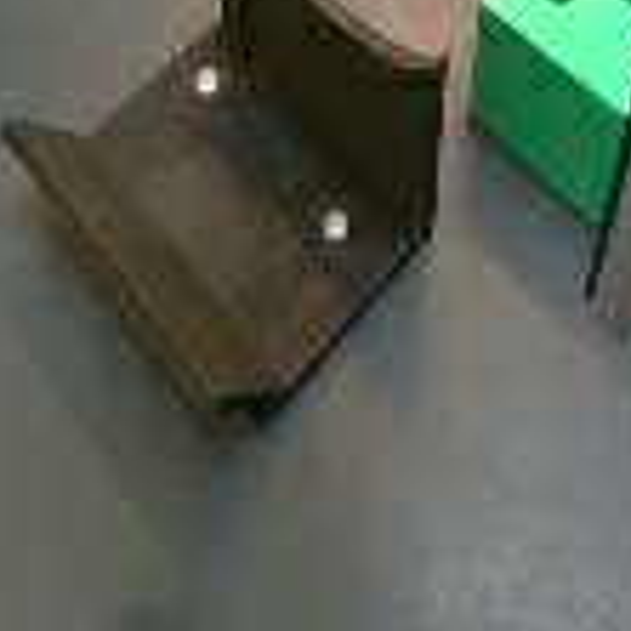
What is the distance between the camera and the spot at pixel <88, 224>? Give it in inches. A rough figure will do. 12in
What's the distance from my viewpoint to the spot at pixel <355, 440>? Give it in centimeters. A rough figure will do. 31cm
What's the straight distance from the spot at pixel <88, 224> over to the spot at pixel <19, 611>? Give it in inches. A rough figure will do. 4in
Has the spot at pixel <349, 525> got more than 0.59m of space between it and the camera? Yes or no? No
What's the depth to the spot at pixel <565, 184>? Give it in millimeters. 338mm
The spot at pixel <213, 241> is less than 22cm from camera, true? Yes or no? No
